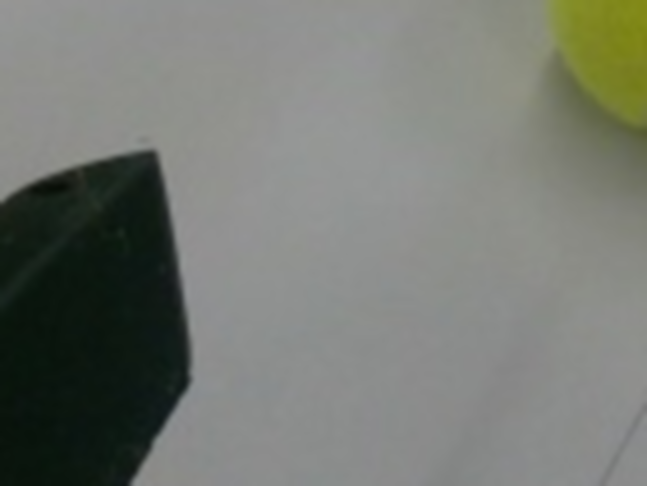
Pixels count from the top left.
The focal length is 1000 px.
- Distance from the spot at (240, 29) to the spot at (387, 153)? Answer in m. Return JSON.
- {"answer_m": 0.047}
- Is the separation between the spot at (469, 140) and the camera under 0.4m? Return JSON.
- {"answer": true}
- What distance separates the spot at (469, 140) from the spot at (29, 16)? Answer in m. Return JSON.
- {"answer_m": 0.102}
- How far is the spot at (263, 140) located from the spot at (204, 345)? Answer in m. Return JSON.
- {"answer_m": 0.049}
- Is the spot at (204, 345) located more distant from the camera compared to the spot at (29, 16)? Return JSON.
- {"answer": false}
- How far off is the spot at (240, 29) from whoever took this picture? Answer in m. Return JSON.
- {"answer_m": 0.238}
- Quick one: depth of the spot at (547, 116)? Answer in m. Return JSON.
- {"answer_m": 0.223}
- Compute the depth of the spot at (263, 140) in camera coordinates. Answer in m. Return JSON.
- {"answer_m": 0.223}
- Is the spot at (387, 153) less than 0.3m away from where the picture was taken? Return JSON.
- {"answer": true}
